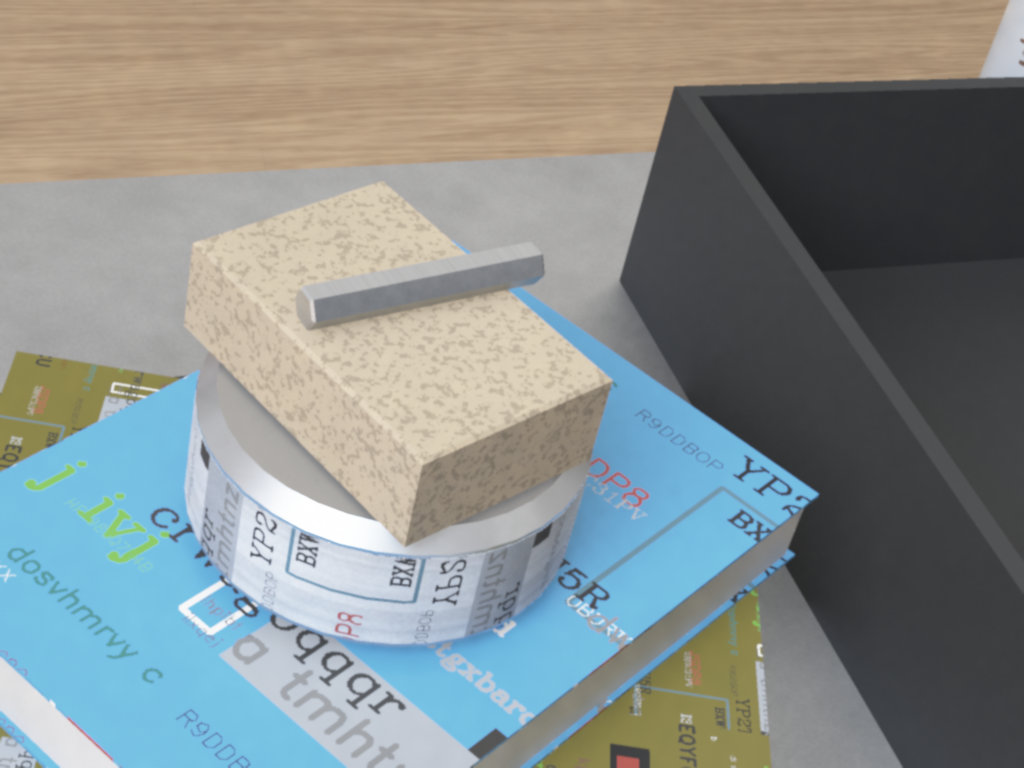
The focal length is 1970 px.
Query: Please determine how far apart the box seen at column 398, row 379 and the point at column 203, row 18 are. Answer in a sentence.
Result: The actual distance between the box seen at column 398, row 379 and the point at column 203, row 18 is close to 197.7 centimeters.
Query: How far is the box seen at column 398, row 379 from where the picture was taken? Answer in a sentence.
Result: The depth at the box seen at column 398, row 379 is 38.2 centimeters.
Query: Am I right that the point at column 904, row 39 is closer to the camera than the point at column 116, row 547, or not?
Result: no
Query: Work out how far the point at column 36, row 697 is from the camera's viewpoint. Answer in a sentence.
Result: The estimated depth of the point at column 36, row 697 from the camera is 38.9 centimeters.
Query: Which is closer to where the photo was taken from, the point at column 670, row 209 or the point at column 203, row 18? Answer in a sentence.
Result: Looking at the point at column 670, row 209 and the point at column 203, row 18, the camera sits closer to the point at column 670, row 209.
